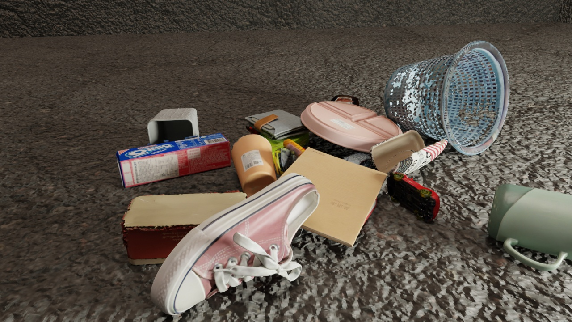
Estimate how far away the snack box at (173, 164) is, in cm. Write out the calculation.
Edge pixels: (119, 169), (230, 149)
True span across the line of sight ≈ 21.6 cm
Apparent span = √((230 − 119)² + (169 − 149)²) = 113 px
Focal length ≈ 410 px
Depth = focal length × true span ÷ apparent span = 410 × 21.6 ÷ 113 = 78.4 cm
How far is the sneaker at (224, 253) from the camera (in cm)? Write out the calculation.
Edge pixels: (151, 298), (318, 204)
True span across the line of sight ≈ 22.7 cm
Apparent span = √((318 − 151)² + (298 − 204)²) = 192 px
Depth = focal length × true span ÷ apparent span = 410 × 22.7 ÷ 192 = 48.5 cm
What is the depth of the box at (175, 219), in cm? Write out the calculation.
Edge pixels: (129, 204), (245, 198)
True span across the line of sight ≈ 16.3 cm
Apparent span = √((245 − 129)² + (204 − 198)²) = 116 px
Depth = focal length × true span ÷ apparent span = 410 × 16.3 ÷ 116 = 57.6 cm
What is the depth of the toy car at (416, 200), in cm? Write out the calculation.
Edge pixels: (386, 181), (438, 211)
True span across the line of sight ≈ 9.6 cm
Apparent span = √((438 − 386)² + (211 − 181)²) = 60 px
Depth = focal length × true span ÷ apparent span = 410 × 9.6 ÷ 60 = 65.6 cm
